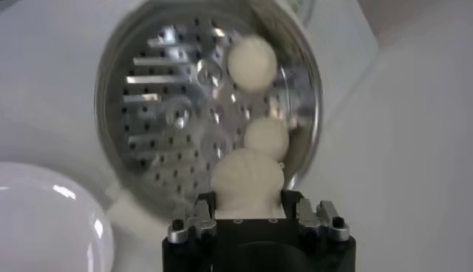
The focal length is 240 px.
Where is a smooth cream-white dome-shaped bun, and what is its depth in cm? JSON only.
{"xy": [252, 58], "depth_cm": 33.6}
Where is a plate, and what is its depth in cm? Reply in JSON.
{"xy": [56, 238], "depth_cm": 40.1}
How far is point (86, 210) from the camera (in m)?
0.41
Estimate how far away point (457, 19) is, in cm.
61.3
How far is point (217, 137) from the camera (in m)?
0.37
